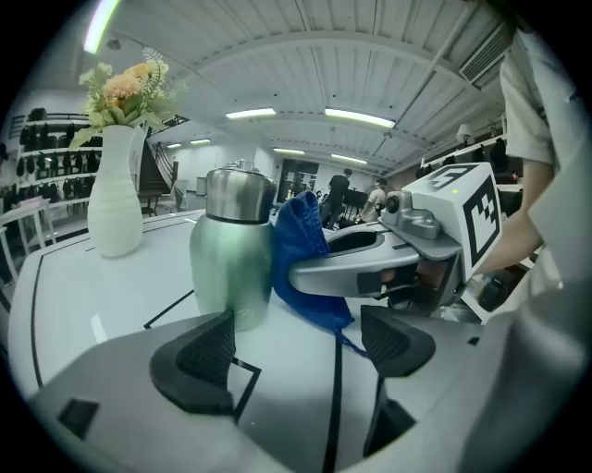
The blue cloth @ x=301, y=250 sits 12.2cm from the camera.
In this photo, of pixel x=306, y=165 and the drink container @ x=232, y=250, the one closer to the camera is the drink container @ x=232, y=250.
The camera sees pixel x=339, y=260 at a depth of 11.4cm.
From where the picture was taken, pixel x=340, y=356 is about 10.6cm away.
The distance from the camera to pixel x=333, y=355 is 10.7cm.
